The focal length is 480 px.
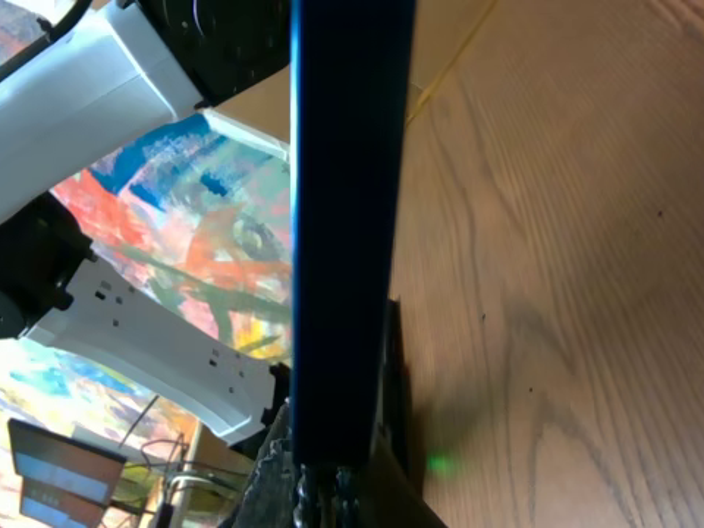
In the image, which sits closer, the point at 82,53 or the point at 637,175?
the point at 82,53

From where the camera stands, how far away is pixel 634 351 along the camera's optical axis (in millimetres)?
307

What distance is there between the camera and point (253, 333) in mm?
1276

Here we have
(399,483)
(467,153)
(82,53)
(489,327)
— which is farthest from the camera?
(467,153)

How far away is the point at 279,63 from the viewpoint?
7.80 inches

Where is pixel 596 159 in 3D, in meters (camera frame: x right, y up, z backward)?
(0.194, 0.084, -0.398)

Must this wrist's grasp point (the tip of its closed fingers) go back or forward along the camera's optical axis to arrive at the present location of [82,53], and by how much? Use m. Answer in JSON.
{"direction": "forward", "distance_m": 0.102}

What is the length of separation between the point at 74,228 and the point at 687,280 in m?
0.400

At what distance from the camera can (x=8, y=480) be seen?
1.956 metres

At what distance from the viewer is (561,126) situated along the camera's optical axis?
17.90 inches

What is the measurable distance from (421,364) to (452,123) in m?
0.350

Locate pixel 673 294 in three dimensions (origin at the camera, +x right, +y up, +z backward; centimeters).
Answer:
(18.9, -1.8, -29.8)

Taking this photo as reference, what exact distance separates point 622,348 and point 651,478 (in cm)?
7.7

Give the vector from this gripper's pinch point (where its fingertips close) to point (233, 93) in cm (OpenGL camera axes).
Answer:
(-4.3, 11.0, -11.1)

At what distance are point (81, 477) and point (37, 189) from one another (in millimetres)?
1650

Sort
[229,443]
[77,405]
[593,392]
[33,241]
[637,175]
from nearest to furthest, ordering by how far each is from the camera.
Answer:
[33,241] < [593,392] < [637,175] < [229,443] < [77,405]

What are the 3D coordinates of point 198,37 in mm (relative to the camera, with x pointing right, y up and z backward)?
(-63, 93, -189)

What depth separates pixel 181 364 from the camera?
1.193 ft

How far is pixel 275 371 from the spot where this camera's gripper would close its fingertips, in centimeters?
34.7

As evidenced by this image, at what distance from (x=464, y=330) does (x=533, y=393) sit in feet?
0.375

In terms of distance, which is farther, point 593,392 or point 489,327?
point 489,327

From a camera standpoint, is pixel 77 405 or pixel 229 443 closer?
pixel 229 443

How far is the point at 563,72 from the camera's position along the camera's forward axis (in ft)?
1.583

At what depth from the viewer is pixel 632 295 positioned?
32.3cm

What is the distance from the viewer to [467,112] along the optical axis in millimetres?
649

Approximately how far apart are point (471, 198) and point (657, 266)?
0.256 metres

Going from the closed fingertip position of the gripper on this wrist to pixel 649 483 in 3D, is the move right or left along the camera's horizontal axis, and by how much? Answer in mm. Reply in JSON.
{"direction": "right", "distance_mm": 168}
